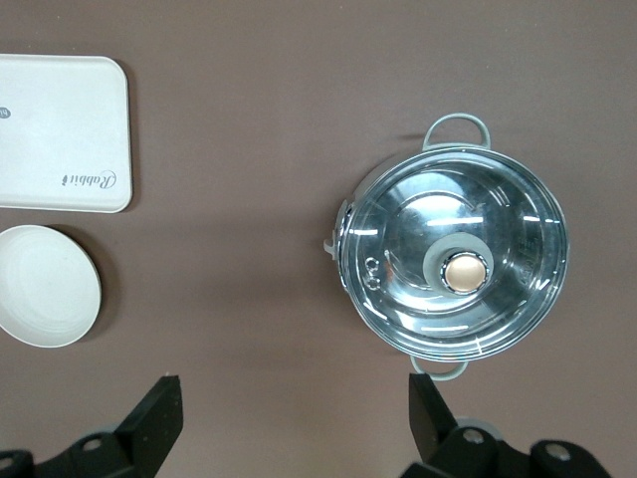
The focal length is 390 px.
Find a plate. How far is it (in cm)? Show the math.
Pixel: (45, 286)
Edge pixels: (50, 228), (50, 347)
Size in pixels = 347 - 228 = 119 px
Actual size ≈ 19.4 cm
Depth = focal length × actual size / size in pixels = 390 × 19.4 / 119 = 63.6 cm
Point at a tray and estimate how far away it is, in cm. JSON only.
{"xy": [60, 128], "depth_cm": 56.4}
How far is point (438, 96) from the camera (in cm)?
51.3
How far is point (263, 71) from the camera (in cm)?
52.7
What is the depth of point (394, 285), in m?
0.503
